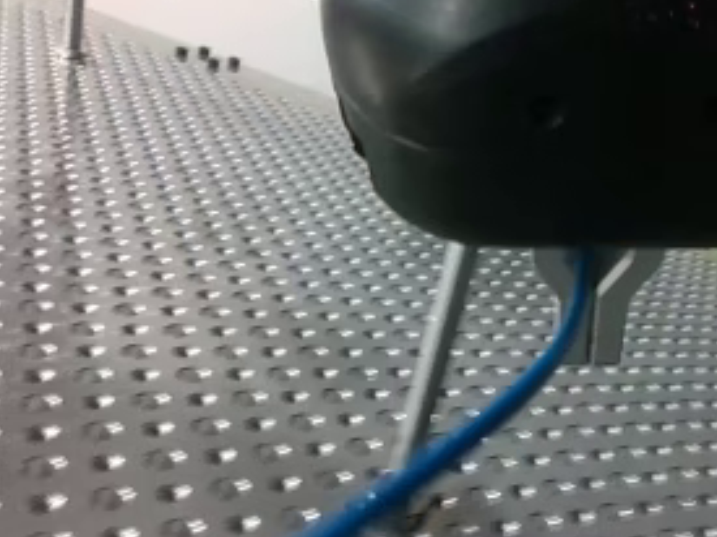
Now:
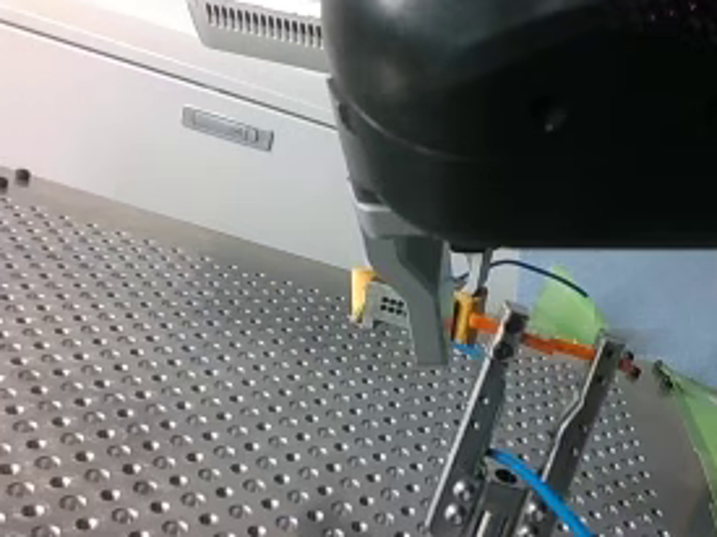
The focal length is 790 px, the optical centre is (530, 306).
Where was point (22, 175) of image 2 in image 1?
[233, 62]
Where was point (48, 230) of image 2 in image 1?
[243, 97]
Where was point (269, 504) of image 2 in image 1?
[370, 293]
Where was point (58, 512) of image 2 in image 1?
[172, 255]
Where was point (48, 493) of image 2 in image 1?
[168, 243]
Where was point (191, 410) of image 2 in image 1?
[321, 220]
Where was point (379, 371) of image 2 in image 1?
hidden
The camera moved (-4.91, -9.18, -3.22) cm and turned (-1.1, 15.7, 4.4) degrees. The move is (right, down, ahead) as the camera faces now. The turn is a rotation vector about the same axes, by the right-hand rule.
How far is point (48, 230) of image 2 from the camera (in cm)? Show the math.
In image 1: (243, 97)
Lens distortion: small
Corrected for the turn = (243, 97) rotated by (1.1, -15.7, -4.4) degrees = (-59, 81)
Parallax in y = 81 - 230 = -149 px
Pixels from centre = 81 - 306 = -225 px
Depth = (focal length × move down - pixels from centre × move ahead) / parallax = (790 × (-9.18) - (-225) × (-3.22)) / (-149) = (-7252.2 - 724.5) / (-149) = -7976.7 / (-149) = 53.5 cm
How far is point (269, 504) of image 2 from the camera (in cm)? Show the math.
In image 1: (370, 293)
Lens distortion: small
Corrected for the turn = (370, 293) rotated by (1.1, -15.7, -4.4) degrees = (124, 298)
Parallax in y = 298 - 504 = -206 px
Pixels from centre = 298 - 306 = -8 px
Depth = (focal length × move down - pixels from centre × move ahead) / parallax = (790 × (-9.18) - (-8) × (-3.22)) / (-206) = (-7252.2 - 25.76) / (-206) = -7277.96 / (-206) = 35.3 cm
